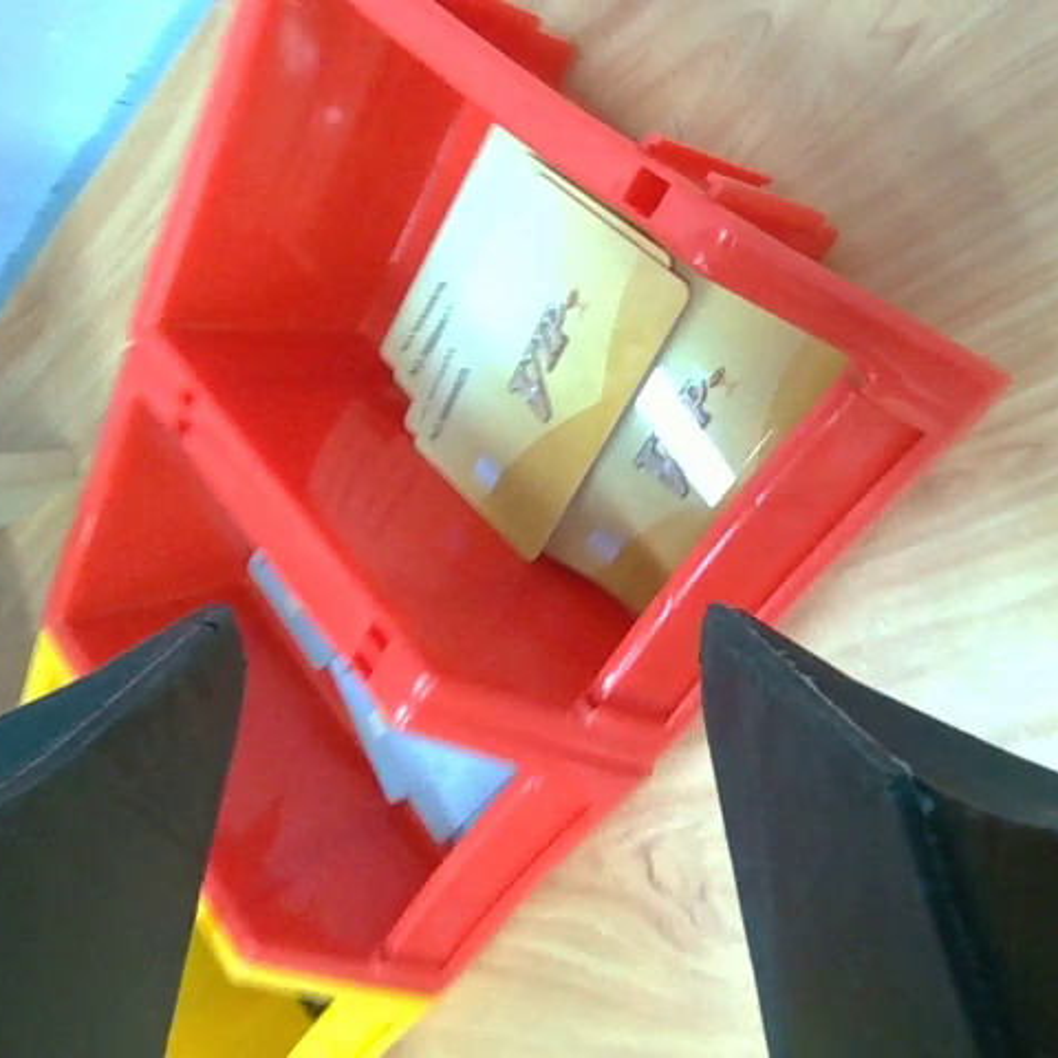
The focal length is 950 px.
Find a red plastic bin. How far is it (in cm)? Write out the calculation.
Location: (364, 87)
Edges: (201, 128), (775, 613)
Size in the image = √((775 - 201)² + (613 - 128)²) = 751 px
Real size ≈ 18.0 cm
Depth = focal length · real size / size in the image = 950 · 18.0 / 751 = 22.8 cm
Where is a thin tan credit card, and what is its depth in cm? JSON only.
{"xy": [538, 307], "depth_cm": 24.1}
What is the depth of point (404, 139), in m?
0.27
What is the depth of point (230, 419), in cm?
24.5
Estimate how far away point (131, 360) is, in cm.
27.0
